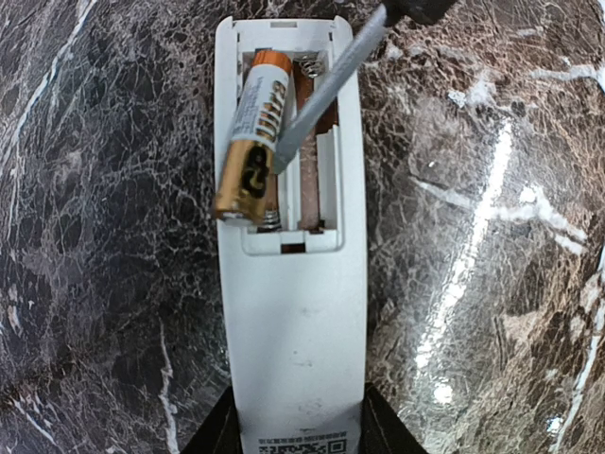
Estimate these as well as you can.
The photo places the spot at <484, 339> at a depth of 4 inches.
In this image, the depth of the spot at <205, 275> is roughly 4 inches.
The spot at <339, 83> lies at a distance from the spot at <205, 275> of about 3 inches.
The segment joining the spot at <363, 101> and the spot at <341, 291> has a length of 2 inches.
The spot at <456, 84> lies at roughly 3 inches from the camera.
